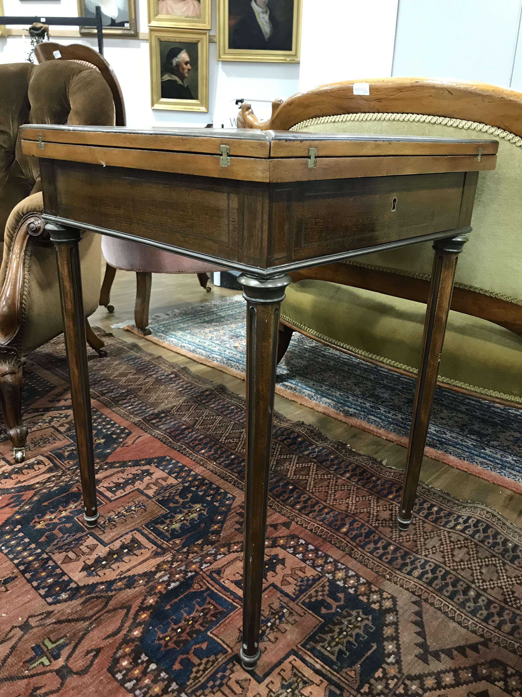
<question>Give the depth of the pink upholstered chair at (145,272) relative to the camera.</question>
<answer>319.1 centimeters</answer>
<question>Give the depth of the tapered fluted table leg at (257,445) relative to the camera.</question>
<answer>125.8 centimeters</answer>
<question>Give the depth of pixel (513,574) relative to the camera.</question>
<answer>168.0 centimeters</answer>
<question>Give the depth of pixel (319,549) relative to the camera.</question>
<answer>173.2 centimeters</answer>
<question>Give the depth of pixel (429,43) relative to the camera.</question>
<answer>414.1 centimeters</answer>
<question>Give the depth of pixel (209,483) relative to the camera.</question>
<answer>198.9 centimeters</answer>
